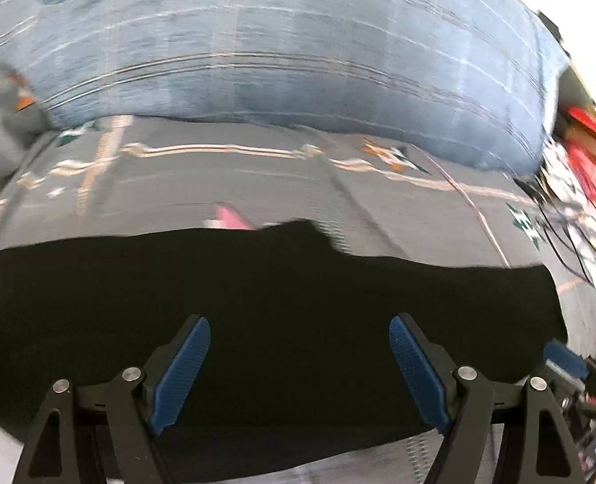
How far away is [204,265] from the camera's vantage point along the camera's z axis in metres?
0.154

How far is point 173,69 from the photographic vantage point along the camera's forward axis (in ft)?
0.887

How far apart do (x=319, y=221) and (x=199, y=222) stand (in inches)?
3.86

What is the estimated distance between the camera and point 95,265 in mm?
135

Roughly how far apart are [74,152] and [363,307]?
1.119 ft

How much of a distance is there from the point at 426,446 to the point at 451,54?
526 mm

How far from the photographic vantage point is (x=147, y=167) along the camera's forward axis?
231 millimetres

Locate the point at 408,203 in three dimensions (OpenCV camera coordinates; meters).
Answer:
(0.119, -0.042, 0.280)

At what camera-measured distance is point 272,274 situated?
0.161 m

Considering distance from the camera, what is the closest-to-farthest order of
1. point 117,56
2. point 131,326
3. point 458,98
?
point 131,326 < point 117,56 < point 458,98

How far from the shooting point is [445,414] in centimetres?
5.7

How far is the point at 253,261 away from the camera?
164 mm

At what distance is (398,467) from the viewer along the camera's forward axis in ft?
0.406

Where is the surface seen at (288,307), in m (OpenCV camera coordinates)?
(-0.005, 0.036, 0.150)

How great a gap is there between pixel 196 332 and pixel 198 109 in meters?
0.323

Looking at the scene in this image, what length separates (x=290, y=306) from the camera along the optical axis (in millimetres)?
151

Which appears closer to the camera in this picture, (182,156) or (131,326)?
(131,326)

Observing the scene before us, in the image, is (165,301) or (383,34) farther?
(383,34)

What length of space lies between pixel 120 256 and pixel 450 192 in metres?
0.371

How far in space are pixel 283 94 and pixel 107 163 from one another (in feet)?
0.787

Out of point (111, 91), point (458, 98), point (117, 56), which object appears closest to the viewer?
point (117, 56)

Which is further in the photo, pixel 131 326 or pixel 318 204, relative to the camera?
pixel 318 204

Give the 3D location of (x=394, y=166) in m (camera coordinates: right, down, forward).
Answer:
(0.128, -0.100, 0.339)
